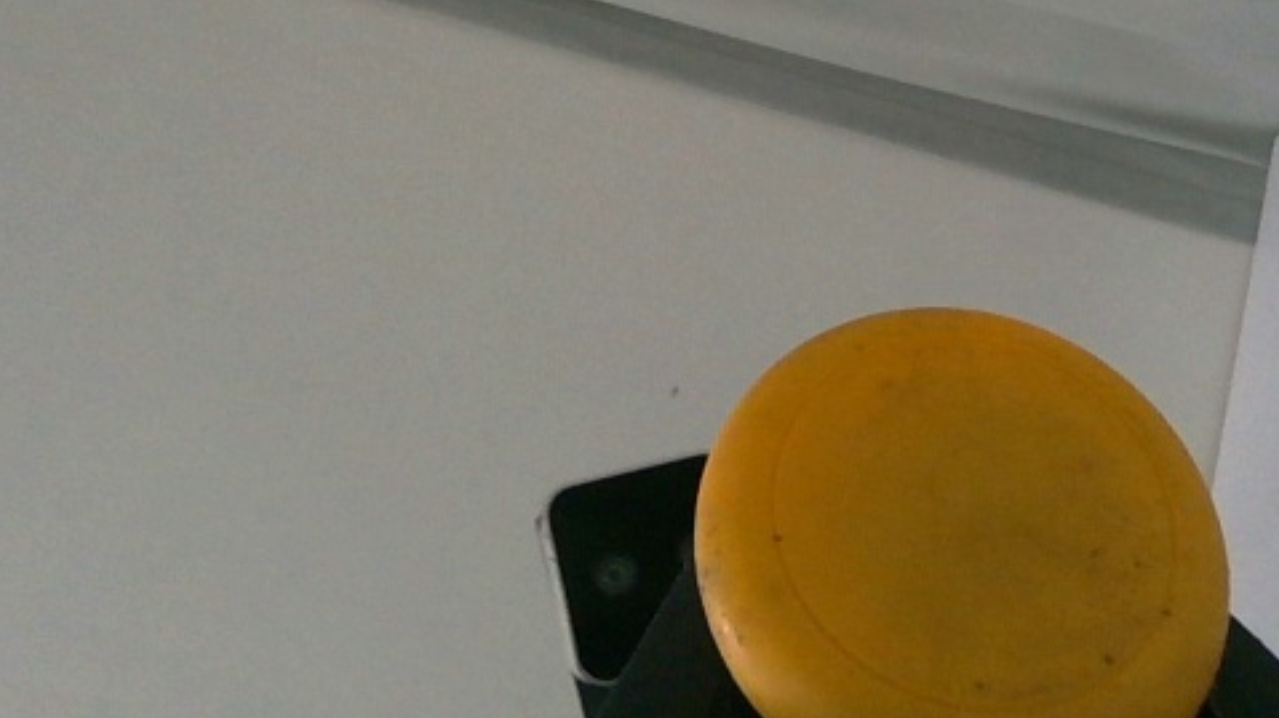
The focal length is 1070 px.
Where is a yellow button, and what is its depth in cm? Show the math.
Location: (957, 532)
Edges: (698, 565), (1224, 565)
Apparent size = 1224 - 698 = 526 px
Real size ~ 3.6 cm
Distance from the camera = focal length * real size / apparent size = 1070 * 3.6 / 526 = 7.3 cm
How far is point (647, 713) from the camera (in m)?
0.07
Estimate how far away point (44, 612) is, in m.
0.77
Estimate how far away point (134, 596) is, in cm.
77.2
